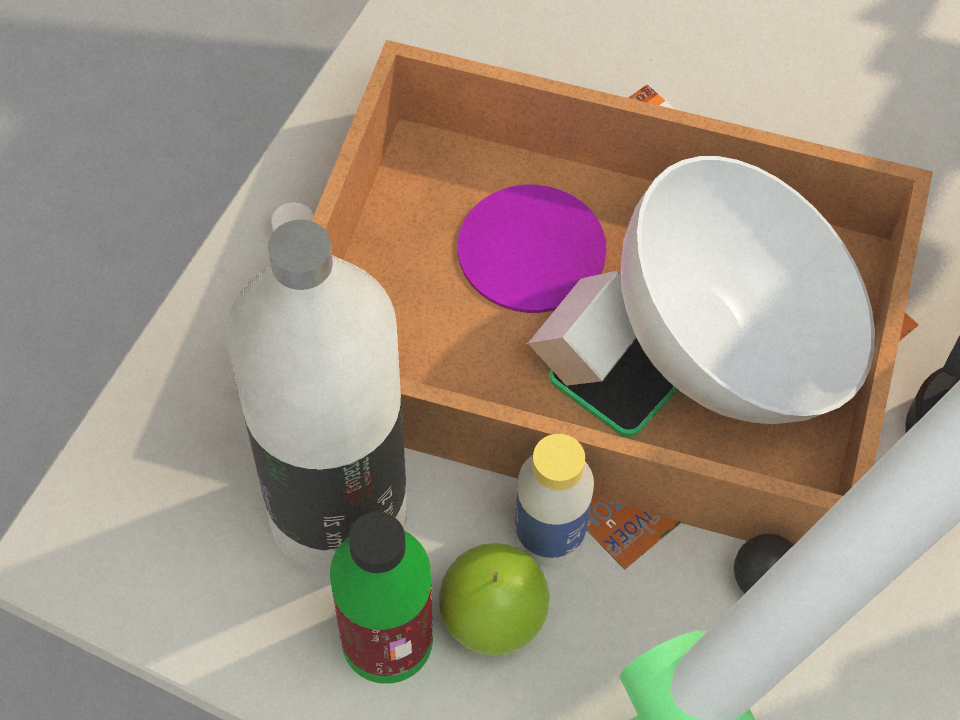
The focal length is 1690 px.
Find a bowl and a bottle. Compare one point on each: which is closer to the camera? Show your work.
Bowl: at (745, 294), depth ≈ 113.4 cm
Bottle: at (383, 599), depth ≈ 91.9 cm
Depths: 91.9 < 113.4
Closer: bottle
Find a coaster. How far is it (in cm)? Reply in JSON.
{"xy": [530, 247], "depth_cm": 116.9}
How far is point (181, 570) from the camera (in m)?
1.058
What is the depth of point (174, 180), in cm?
212.0
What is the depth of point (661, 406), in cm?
111.0
